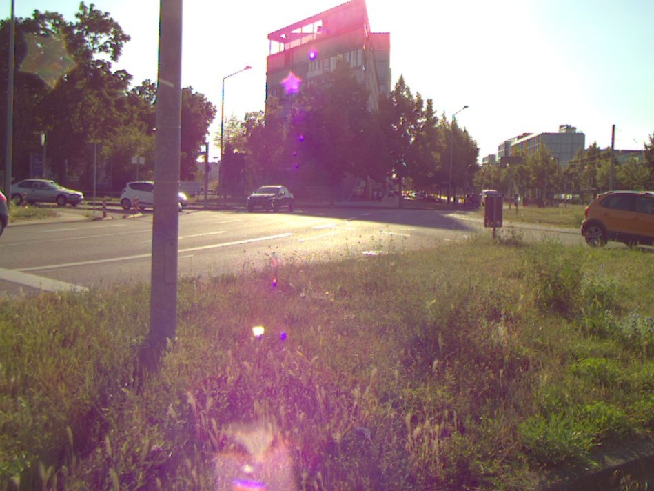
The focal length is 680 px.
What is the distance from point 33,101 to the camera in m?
53.0

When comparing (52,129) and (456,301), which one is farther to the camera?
(52,129)

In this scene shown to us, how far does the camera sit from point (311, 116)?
197ft

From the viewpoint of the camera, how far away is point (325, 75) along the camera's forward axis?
62.6 metres

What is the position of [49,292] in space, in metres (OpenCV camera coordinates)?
(-2.56, 0.42, 6.19)

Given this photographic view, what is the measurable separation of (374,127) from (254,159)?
1136cm

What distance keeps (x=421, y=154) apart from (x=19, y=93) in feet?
120

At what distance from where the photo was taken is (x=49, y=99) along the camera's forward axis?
52.1m

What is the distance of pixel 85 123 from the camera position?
182 feet

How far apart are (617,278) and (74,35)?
52.3 metres

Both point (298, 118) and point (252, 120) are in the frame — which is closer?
point (252, 120)

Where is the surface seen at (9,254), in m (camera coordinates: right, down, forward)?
(-5.42, 0.15, 11.37)

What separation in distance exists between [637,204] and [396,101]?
5182 cm

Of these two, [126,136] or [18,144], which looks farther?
[126,136]

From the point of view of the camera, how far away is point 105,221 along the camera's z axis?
20198 mm

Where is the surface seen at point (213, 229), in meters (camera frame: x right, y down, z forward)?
(-3.07, -0.42, 18.26)

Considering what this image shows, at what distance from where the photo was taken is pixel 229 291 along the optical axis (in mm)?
6350

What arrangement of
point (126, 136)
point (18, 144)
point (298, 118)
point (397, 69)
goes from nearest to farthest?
point (18, 144), point (298, 118), point (126, 136), point (397, 69)

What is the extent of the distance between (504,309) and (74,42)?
54298 millimetres

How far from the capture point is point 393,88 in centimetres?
6842

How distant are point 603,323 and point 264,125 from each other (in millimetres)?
51348

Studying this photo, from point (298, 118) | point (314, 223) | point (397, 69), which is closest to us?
point (314, 223)

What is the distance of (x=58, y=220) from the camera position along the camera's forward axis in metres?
20.0
